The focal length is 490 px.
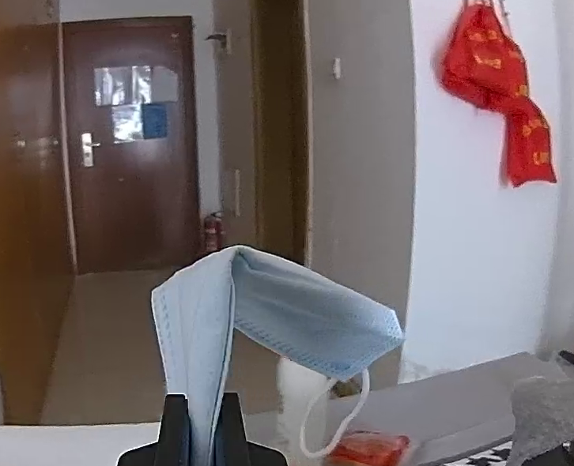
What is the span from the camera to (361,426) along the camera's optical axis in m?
0.534

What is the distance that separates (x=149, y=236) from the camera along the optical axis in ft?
12.539

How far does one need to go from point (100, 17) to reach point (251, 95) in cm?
155.2

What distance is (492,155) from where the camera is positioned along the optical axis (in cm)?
154.3

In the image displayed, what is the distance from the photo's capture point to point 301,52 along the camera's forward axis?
7.164ft

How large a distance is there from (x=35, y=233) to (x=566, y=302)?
239.0cm

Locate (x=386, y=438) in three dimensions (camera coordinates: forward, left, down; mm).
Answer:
(470, -110, 210)

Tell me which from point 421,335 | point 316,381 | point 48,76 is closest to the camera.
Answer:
point 316,381

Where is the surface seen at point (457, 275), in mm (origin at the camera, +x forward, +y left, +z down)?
(1578, -581, 131)

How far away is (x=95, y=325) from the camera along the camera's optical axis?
2663mm

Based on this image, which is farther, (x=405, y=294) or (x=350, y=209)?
(x=350, y=209)

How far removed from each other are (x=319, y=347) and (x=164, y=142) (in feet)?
12.419

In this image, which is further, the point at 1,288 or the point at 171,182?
the point at 171,182

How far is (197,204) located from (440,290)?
2.692m

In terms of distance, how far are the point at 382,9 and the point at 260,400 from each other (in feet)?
5.200

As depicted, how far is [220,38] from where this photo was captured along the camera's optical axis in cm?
336.4

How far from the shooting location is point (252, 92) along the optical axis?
9.453ft

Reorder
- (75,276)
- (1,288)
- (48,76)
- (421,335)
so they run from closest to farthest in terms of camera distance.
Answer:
(1,288) → (421,335) → (48,76) → (75,276)

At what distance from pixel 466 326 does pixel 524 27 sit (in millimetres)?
1104

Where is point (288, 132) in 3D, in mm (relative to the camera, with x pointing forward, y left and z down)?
(2859, -22, -597)

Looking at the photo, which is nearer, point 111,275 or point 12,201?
point 12,201

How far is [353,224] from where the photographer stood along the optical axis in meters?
1.857

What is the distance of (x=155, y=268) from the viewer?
386.8 centimetres
